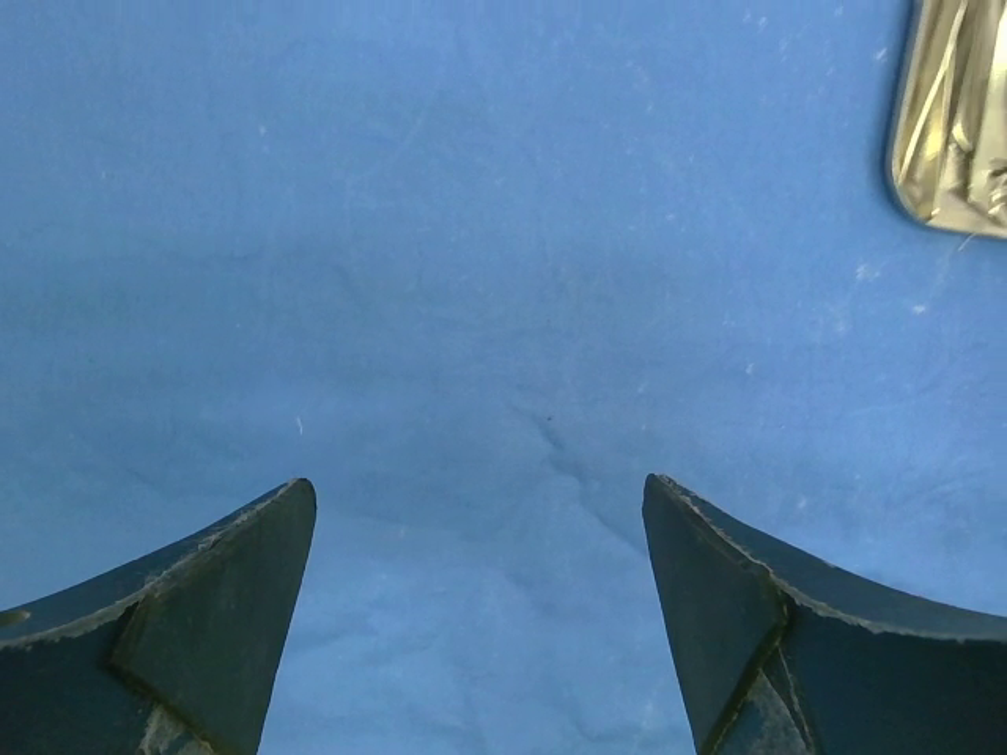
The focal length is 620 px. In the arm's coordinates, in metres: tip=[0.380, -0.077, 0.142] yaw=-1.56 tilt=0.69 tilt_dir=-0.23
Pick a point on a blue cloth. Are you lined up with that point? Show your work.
Blue cloth: pixel (469, 266)
Going straight down, the gripper lands at: (437, 392)
Error right in the picture ≈ 0.015 m
Error up in the picture ≈ 0.053 m
Picture right, in the arm's axes = (cos(yaw), sin(yaw)) = (cos(-1.56), sin(-1.56)) = (0.011, -1.000)
Picture up, in the arm's axes = (-sin(yaw), cos(yaw)) = (1.000, 0.011)
Move = error right * picture right + error up * picture up = 0.015 * (0.011, -1.000) + 0.053 * (1.000, 0.011) = (0.053, -0.014) m
Goal = tip + move = (0.380, -0.077) + (0.053, -0.014) = (0.433, -0.091) m
Distance to move = sqrt(0.053^2 + (-0.014)^2) = 0.055 m
Lined up (within 0.02 m)? 0.055 >= 0.02, so no
